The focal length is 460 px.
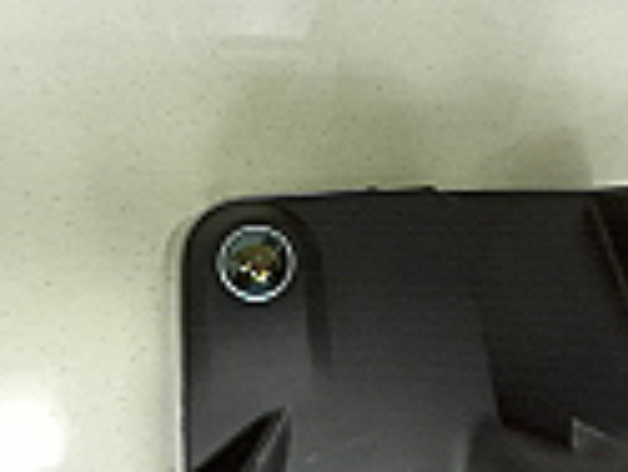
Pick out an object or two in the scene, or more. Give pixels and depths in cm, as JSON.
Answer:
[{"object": "round ringed fitting", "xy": [258, 263], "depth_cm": 32.9}]

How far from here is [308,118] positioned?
677mm

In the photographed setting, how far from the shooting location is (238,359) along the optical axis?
32.6 centimetres

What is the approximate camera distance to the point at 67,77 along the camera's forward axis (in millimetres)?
634

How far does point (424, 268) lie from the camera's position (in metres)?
0.359

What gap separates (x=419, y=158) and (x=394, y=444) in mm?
474

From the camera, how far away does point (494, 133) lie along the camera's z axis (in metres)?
0.730

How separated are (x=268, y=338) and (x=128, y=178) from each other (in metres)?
0.390

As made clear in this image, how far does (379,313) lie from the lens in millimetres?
346

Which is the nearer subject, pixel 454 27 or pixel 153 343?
pixel 153 343

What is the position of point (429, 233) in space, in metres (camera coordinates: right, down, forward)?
(0.095, -0.002, 0.366)

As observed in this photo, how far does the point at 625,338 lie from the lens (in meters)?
0.408

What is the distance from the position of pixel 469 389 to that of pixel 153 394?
1.334 feet

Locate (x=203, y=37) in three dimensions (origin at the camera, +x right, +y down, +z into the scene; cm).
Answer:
(-15.6, -28.5, 67.1)

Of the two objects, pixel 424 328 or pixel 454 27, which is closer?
pixel 424 328

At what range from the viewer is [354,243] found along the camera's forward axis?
35.5 centimetres

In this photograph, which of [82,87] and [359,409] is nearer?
[359,409]

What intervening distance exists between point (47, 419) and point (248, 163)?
1.295 feet
